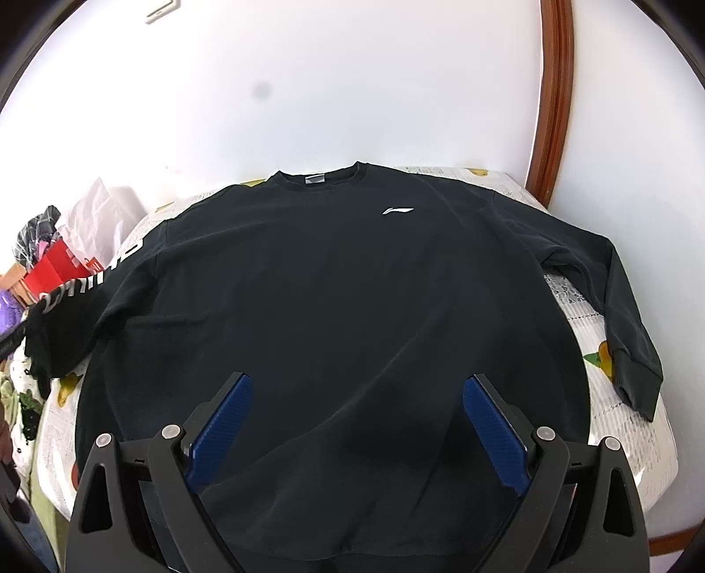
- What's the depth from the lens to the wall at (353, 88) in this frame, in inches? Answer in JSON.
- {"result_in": 15.8}
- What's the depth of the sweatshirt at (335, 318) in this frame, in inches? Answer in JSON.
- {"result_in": 9.8}
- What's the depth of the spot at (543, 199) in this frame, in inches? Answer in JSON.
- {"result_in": 19.5}
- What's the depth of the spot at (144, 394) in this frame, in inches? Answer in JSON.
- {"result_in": 7.4}
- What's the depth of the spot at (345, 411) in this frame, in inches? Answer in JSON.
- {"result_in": 7.1}
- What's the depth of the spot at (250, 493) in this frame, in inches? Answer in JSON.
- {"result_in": 5.5}
